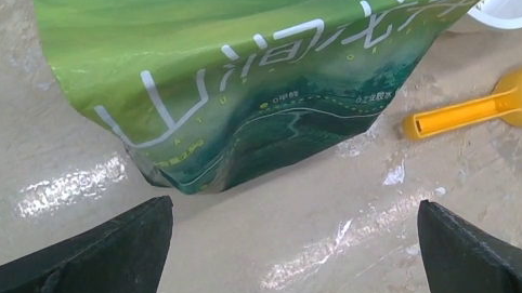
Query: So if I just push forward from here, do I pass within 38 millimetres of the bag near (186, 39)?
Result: no
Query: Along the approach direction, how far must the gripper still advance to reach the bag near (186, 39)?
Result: 4.8 centimetres
